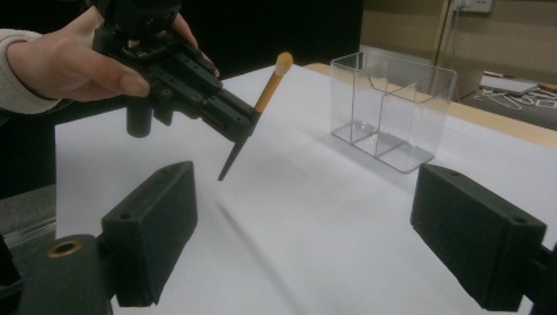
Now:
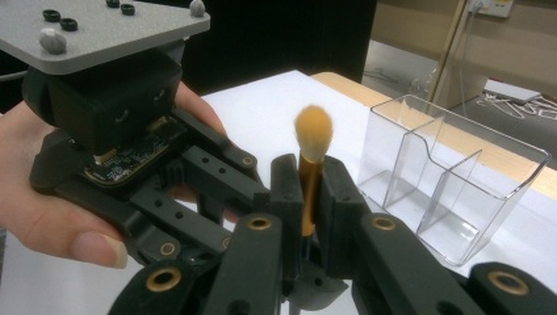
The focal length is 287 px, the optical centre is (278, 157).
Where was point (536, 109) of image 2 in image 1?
[533, 100]
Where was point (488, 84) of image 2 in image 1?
[483, 80]
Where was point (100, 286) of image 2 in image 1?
hidden
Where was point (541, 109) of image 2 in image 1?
[539, 99]
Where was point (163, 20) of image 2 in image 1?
out of view
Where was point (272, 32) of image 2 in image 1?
[269, 39]
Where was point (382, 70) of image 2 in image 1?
hidden
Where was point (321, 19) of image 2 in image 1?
[313, 25]
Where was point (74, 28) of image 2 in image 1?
out of view
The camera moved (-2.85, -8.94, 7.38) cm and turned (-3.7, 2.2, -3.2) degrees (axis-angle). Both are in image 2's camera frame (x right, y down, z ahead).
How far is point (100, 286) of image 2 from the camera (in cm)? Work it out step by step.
Match in image 1: hidden, so can't triangulate
Estimated depth: about 23.9 cm
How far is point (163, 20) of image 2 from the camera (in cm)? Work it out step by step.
Match in image 1: out of view, so can't triangulate
Estimated depth: about 8.4 cm
